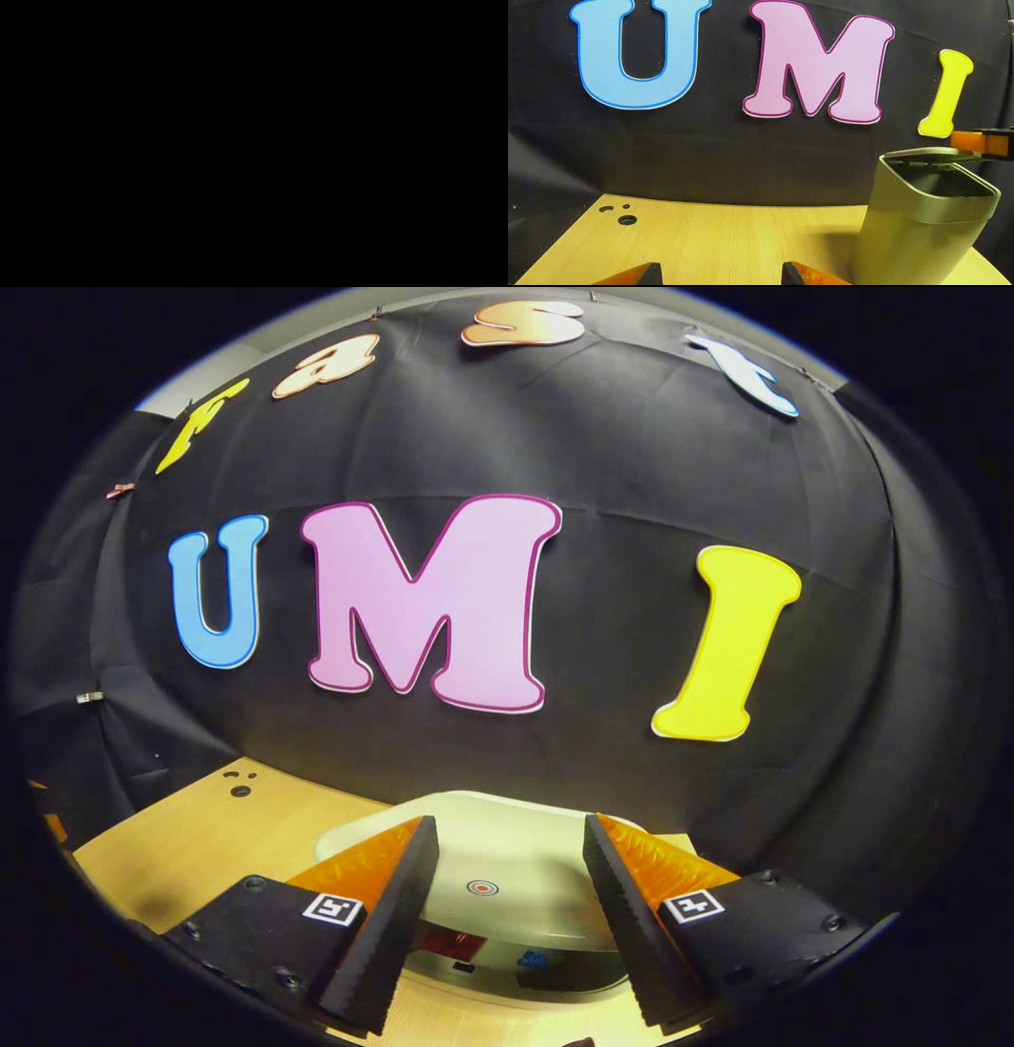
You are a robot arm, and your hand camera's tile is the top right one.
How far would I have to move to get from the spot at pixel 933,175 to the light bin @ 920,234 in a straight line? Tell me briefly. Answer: roughly 8.9 inches
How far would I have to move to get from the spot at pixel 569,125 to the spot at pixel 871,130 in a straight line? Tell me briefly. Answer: roughly 30.8 inches
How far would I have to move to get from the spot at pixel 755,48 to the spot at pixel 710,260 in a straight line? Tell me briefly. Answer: roughly 20.9 inches
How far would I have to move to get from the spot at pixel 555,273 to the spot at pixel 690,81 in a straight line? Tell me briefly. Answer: roughly 22.1 inches
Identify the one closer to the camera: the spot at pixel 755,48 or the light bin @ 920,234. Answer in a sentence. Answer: The light bin @ 920,234 is closer to the camera.
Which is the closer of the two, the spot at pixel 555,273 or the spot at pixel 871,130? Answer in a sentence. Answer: Pretty sure it's the spot at pixel 555,273.
